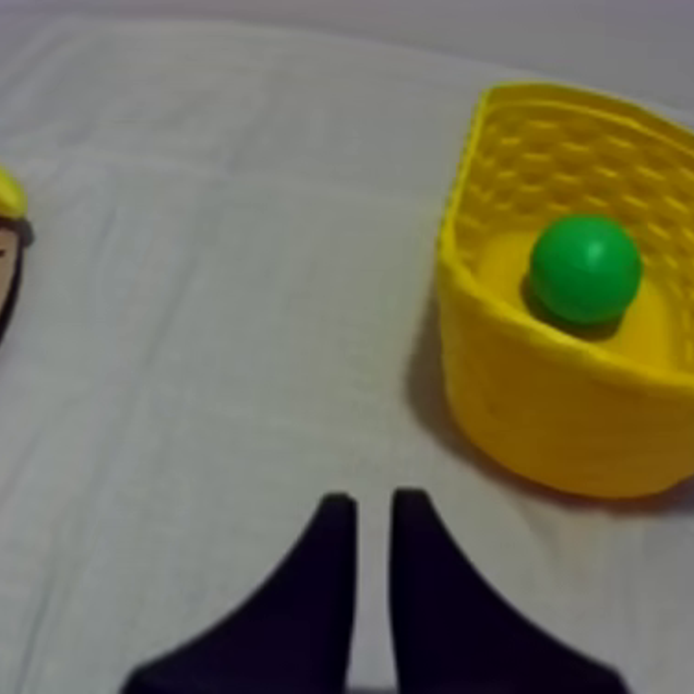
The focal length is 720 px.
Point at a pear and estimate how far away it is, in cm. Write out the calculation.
Pixel: (586, 270)
Edges: (536, 244), (635, 294)
Size in the image = √((635 - 536)² + (294 - 244)²) = 111 px
Actual size ≈ 6.1 cm
Depth = focal length · actual size / size in the image = 720 · 6.1 / 111 = 39.6 cm
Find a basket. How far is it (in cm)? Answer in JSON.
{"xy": [632, 434], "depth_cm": 27.3}
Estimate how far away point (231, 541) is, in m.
0.278
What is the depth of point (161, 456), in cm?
29.7
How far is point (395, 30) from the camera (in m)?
0.585
